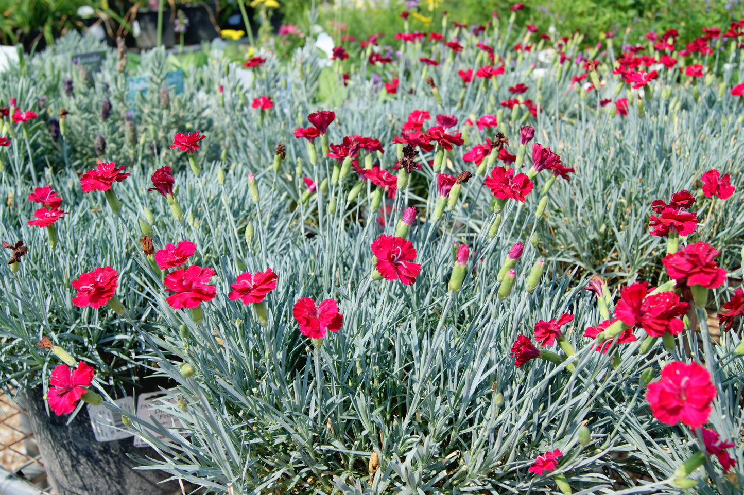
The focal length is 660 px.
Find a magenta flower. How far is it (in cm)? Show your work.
Position in the image: (681, 394)
Opposite edges: (651, 406), (712, 384)
Apparent span = √((712 - 651)² + (406 - 384)²) = 65 px
Real span ≈ 3.5 cm
Depth = focal length × real span / apparent span = 660 × 3.5 / 65 = 35.5 cm
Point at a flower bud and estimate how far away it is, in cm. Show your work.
Position in the image: (459, 268)
Opposite edges: (453, 291), (465, 244)
Apparent span = √((465 - 453)² + (291 - 244)²) = 49 px
Real span ≈ 3.5 cm
Depth = focal length × real span / apparent span = 660 × 3.5 / 49 = 47.1 cm
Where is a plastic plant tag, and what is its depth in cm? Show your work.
Position in the image: (152, 410)
Opposite edges: (146, 446), (156, 391)
Apparent span = √((156 - 146)² + (446 - 391)²) = 56 px
Real span ≈ 5.3 cm
Depth = focal length × real span / apparent span = 660 × 5.3 / 56 = 62.5 cm
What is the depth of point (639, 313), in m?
0.392
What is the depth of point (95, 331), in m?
0.593
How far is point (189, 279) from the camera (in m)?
0.414
